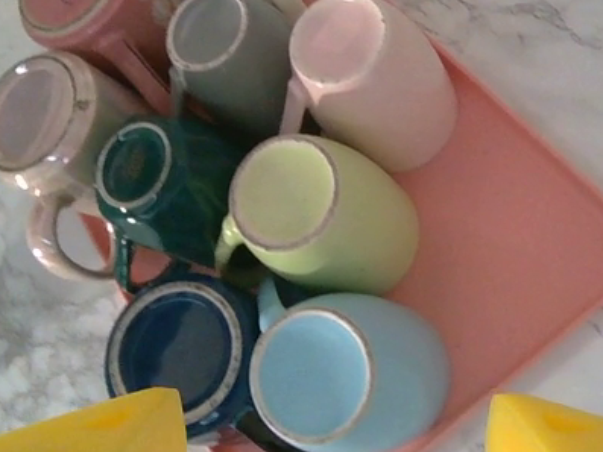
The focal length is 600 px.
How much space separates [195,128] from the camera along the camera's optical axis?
0.32m

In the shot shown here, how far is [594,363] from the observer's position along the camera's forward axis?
30.6 cm

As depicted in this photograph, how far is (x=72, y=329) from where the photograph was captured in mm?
449

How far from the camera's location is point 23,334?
46.6 cm

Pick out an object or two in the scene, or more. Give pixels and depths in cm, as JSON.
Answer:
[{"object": "light blue mug", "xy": [348, 375], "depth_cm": 25.0}]

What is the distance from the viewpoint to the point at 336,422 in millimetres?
248

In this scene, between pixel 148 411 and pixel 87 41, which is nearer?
pixel 148 411

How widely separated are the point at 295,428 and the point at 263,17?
21.5 centimetres

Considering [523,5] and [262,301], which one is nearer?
[262,301]

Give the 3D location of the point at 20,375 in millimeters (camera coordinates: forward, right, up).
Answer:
(459, -208, -110)

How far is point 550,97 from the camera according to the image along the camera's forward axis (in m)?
0.34

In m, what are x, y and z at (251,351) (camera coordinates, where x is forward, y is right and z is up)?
(0.294, -0.024, -0.060)

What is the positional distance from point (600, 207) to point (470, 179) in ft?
0.24

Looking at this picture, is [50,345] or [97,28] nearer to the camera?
[97,28]

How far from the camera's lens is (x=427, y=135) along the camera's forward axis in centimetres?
34.2

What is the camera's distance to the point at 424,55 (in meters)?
0.31

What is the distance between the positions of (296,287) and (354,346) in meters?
0.06

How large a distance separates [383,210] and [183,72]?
0.440 feet
